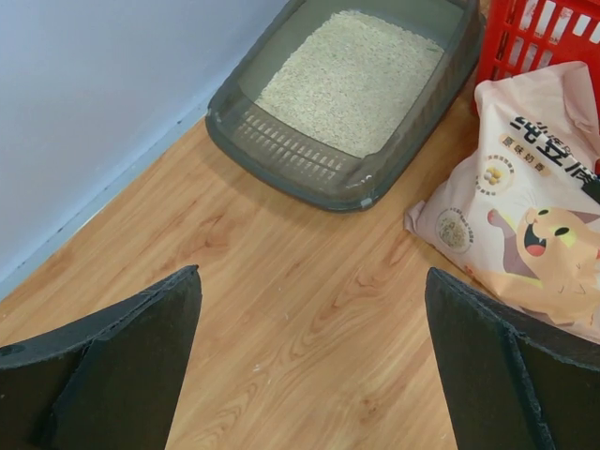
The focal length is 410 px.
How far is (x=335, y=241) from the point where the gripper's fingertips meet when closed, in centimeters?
36.1

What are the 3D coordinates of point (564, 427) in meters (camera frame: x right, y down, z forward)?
(0.044, 0.034, 0.065)

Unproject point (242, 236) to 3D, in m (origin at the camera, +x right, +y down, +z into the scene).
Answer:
(-0.074, 0.015, 0.527)

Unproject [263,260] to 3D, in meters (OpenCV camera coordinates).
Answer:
(-0.045, 0.044, 0.512)

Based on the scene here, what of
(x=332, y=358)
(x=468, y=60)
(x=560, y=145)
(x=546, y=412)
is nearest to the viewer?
(x=546, y=412)

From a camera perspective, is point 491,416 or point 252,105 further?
point 252,105

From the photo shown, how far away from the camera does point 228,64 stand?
2.054 ft

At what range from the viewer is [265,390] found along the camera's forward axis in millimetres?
455

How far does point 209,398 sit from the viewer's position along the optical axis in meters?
0.459

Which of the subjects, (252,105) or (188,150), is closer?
(252,105)

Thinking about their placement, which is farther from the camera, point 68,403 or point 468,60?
point 468,60

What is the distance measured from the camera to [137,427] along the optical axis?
0.098 meters

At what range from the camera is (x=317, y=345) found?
0.465 m

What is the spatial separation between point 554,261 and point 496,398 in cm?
35.0

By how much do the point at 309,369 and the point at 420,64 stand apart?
1.478 feet

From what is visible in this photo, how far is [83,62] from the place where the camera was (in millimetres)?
459

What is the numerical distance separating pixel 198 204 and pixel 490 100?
14.76 inches

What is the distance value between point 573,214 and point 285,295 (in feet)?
1.031

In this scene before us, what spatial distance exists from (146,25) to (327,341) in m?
0.430

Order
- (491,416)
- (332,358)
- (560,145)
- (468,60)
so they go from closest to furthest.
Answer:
(491,416), (560,145), (332,358), (468,60)

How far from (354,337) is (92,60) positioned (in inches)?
17.07

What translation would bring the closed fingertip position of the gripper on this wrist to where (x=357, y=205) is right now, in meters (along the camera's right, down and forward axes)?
(0.060, -0.040, 0.304)

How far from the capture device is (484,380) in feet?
0.313

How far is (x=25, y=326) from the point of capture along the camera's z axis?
0.521 meters

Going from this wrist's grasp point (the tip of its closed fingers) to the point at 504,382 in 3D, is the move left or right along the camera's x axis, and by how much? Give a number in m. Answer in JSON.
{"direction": "right", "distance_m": 0.040}

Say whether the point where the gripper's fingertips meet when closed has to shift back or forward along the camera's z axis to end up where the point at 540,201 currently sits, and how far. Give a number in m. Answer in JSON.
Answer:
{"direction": "forward", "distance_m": 0.226}

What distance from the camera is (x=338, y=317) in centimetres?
47.3
